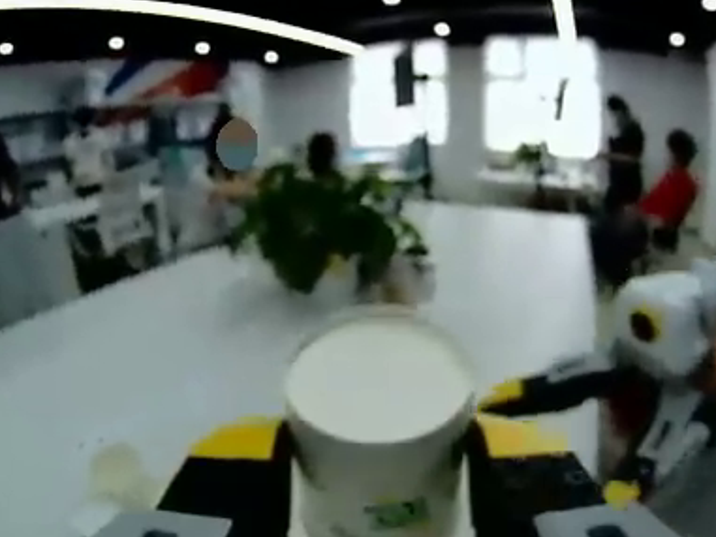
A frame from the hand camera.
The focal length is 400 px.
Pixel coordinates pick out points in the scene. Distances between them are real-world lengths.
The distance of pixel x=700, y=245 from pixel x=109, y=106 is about 7.75m.
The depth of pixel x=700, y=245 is 3.64m.
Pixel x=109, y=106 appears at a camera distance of 4.18m.
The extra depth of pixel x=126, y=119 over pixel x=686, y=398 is 4.12m.
